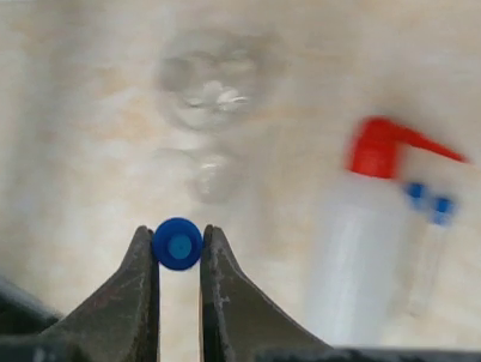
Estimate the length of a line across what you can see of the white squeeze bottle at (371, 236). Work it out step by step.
True size ≈ 5.6 cm
Opposite edges: (320, 213), (403, 251)
Size in pixels = √((403 - 320)² + (251 - 213)²) = 91 px
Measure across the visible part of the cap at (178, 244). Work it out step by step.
True size ≈ 1.3 cm
Opposite edges: (152, 244), (202, 244)
Size in pixels = 202 - 152 = 50 px
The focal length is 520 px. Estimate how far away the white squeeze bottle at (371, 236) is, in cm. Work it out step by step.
Depth = focal length × true size / size in pixels = 520 × 5.6 / 91 = 32.0 cm
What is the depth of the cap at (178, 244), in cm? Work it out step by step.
Depth = focal length × true size / size in pixels = 520 × 1.3 / 50 = 13.5 cm
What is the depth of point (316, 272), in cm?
35.0
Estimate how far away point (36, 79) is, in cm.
51.7
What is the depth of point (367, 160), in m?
0.326
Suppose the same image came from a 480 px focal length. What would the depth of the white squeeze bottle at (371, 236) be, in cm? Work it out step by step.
Depth = focal length × true size / size in pixels = 480 × 5.6 / 91 = 29.5 cm
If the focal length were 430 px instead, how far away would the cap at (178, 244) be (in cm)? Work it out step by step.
Depth = focal length × true size / size in pixels = 430 × 1.3 / 50 = 11.2 cm
